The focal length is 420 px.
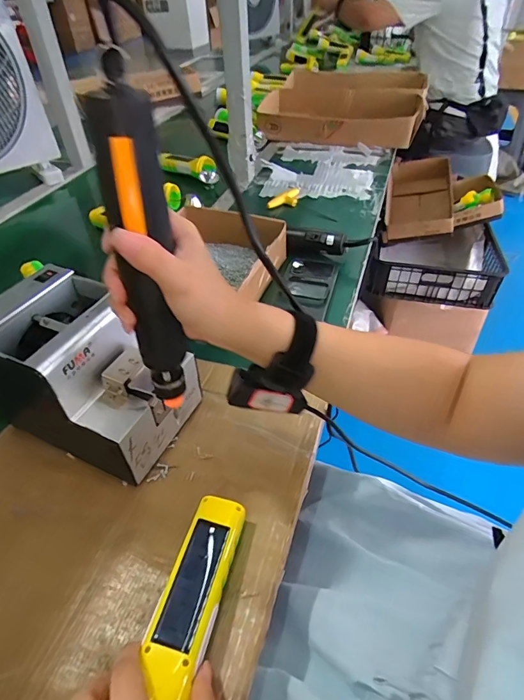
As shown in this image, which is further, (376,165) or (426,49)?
(426,49)

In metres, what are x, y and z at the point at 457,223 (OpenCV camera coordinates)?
(0.676, -0.435, 1.438)

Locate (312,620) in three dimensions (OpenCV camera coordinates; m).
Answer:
(0.049, 0.259, 0.399)

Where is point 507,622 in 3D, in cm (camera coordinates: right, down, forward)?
(11.3, 12.6, 19.3)

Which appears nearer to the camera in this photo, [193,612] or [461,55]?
[193,612]

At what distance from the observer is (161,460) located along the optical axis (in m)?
0.437

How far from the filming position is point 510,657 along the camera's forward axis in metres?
0.182

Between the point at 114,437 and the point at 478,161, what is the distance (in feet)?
6.342

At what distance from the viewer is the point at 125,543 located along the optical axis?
1.240 ft

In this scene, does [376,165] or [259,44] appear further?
[259,44]

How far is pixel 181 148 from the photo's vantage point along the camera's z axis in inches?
56.94

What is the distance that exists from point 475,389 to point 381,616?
0.710ft

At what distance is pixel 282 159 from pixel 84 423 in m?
0.868

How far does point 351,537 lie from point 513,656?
0.301m

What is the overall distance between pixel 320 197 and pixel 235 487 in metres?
0.664

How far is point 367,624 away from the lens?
0.368 m

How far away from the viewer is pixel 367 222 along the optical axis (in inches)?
31.39

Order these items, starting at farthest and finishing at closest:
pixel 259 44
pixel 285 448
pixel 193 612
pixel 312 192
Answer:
pixel 259 44 > pixel 312 192 > pixel 285 448 > pixel 193 612

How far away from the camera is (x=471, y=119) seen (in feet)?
5.130

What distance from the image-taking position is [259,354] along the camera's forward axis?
0.329m

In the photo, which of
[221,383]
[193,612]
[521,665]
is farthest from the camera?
[221,383]

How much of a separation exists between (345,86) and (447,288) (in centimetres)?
66.2

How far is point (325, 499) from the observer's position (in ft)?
1.811
